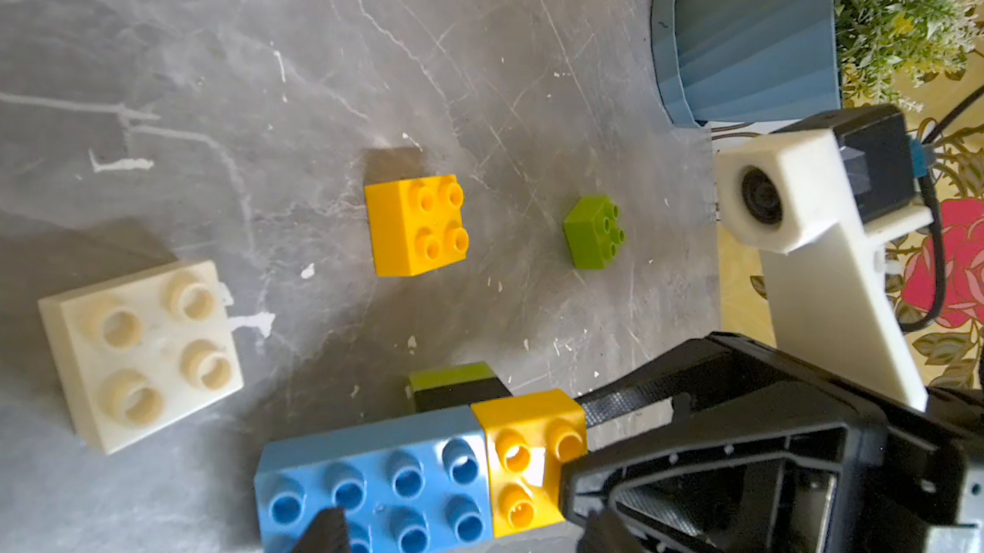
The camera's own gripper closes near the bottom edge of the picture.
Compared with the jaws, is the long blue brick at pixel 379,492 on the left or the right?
left

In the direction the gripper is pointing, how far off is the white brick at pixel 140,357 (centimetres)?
2.7 centimetres

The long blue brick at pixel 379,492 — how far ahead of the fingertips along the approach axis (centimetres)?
3.1 centimetres

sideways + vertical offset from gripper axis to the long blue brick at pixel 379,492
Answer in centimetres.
left: 2.0 centimetres and down: 2.7 centimetres

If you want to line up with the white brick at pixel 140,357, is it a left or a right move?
left

